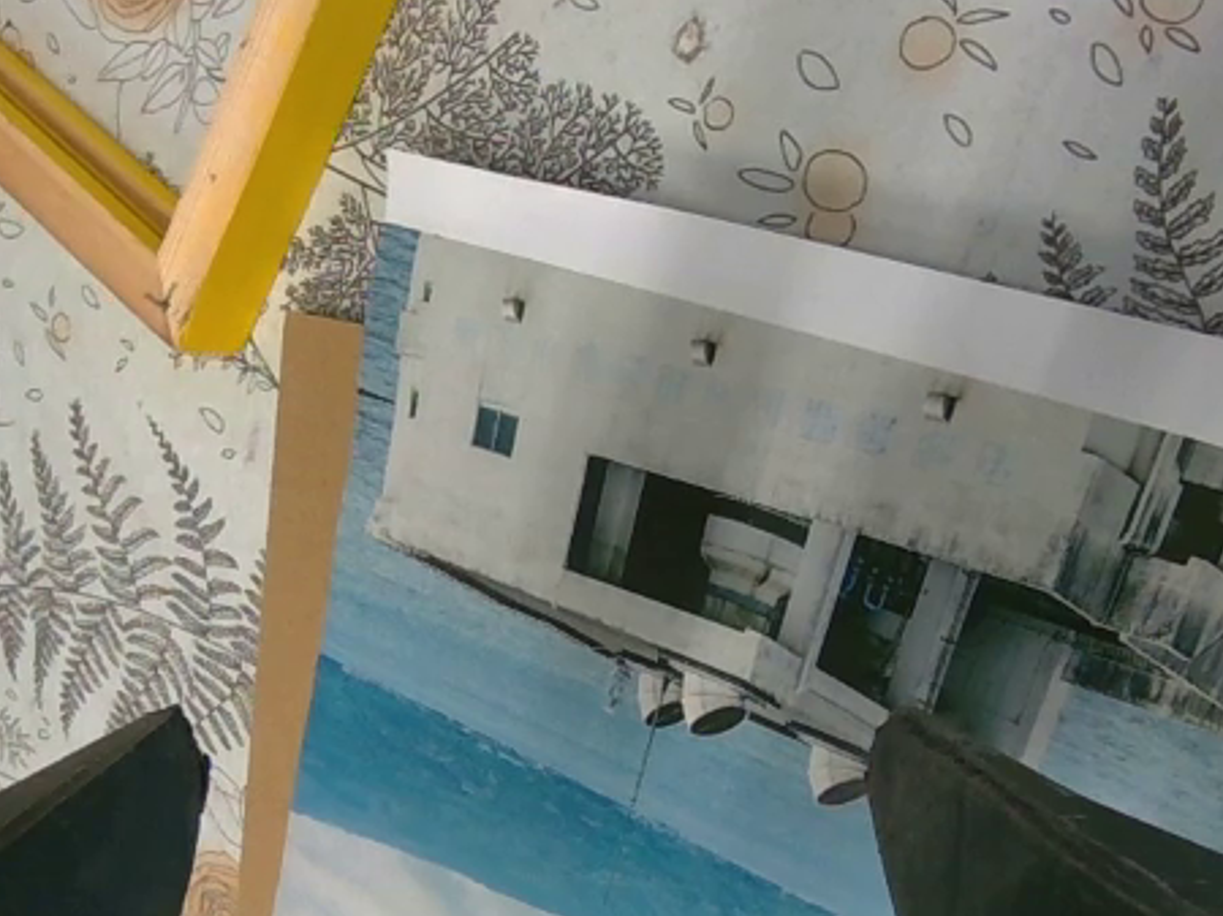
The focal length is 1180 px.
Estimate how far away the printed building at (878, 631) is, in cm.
19.7
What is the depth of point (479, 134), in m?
0.23
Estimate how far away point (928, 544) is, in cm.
18.8
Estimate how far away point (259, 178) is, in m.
0.24
